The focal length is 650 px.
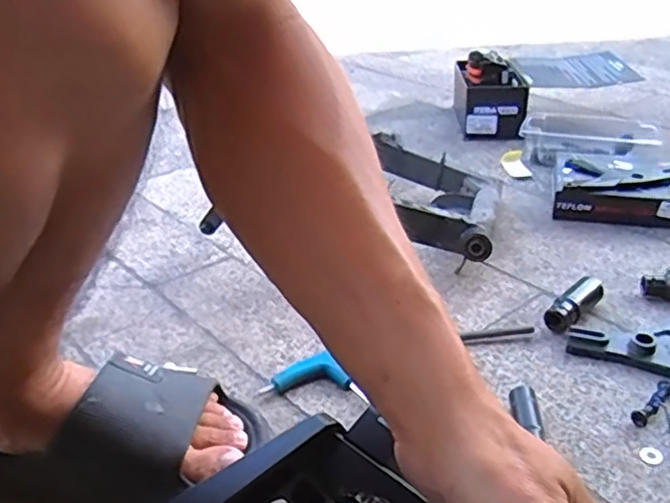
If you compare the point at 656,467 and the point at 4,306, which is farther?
the point at 656,467

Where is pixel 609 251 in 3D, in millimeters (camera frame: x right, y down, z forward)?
(322, -1, 738)

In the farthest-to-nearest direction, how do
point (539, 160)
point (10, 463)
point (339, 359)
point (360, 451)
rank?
point (539, 160) > point (10, 463) > point (360, 451) > point (339, 359)

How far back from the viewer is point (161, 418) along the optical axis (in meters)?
0.471

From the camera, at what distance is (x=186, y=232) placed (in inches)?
33.04

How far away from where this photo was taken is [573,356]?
0.577 metres

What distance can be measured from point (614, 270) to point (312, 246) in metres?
0.510

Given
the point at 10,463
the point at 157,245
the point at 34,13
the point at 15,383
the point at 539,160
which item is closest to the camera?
the point at 34,13

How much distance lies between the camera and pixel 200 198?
0.923 metres

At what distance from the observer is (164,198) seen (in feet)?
3.029

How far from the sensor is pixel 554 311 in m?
0.601

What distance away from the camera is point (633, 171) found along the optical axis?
0.819 m

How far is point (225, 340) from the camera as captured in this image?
63.8cm

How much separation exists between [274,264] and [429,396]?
10.2cm

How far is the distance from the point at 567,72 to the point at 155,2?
971mm

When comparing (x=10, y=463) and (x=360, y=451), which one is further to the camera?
(x=10, y=463)

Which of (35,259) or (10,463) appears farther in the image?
(10,463)

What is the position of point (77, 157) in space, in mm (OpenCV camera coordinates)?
(-108, -39, 298)

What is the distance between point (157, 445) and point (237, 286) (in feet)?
0.915

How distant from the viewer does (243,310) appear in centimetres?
68.0

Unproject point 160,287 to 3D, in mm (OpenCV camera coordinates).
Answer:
(-184, 40, 730)

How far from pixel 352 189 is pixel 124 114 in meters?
0.100

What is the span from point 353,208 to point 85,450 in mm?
282
